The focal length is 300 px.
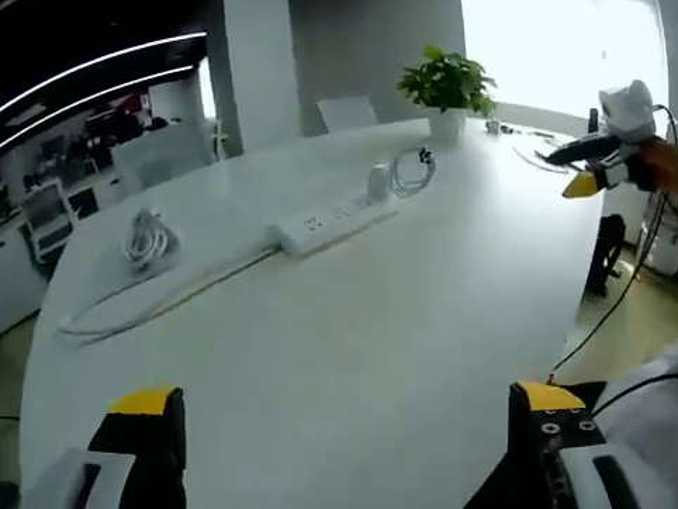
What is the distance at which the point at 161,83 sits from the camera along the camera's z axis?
146.61 inches

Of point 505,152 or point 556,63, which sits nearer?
point 505,152

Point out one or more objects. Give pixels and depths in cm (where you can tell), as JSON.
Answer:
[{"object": "white power strip", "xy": [329, 222], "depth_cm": 39.8}, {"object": "bundled white cable", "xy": [144, 239]}, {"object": "white charger", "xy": [377, 180], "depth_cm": 42.9}, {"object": "potted plant", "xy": [445, 85], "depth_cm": 84.0}, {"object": "white desk", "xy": [339, 352], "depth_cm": 23.9}]

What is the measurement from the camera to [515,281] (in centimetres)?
28.6

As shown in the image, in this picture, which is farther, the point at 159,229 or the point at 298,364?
the point at 159,229

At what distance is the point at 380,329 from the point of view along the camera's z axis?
10.09 inches

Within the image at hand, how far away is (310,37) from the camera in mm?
2967

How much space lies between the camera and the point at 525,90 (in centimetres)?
171.2

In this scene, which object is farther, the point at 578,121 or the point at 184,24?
the point at 184,24

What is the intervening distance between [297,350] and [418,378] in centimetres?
10.3

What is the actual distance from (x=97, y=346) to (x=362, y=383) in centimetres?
30.1

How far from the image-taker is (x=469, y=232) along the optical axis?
0.387 m

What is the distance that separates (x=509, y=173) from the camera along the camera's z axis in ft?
2.007

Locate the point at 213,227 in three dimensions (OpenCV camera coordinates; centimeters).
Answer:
(-22.3, -4.8, 49.3)

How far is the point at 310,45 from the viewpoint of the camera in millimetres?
3030

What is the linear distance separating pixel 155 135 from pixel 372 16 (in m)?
2.536

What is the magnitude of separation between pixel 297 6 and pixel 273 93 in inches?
65.24

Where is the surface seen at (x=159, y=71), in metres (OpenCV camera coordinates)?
(-2.994, -3.051, 3.586)
